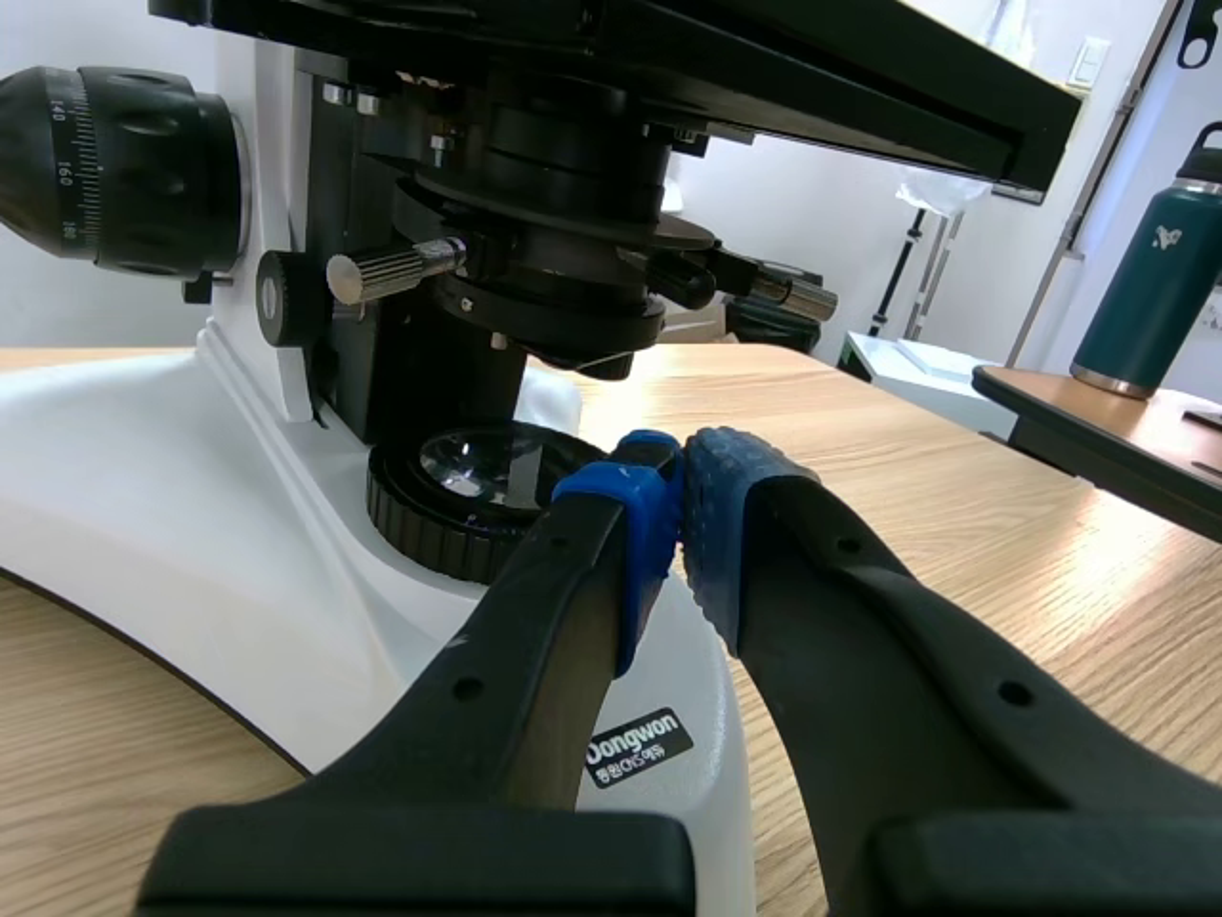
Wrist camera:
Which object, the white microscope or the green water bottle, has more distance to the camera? green water bottle
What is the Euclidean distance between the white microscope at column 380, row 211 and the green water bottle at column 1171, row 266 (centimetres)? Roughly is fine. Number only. 99
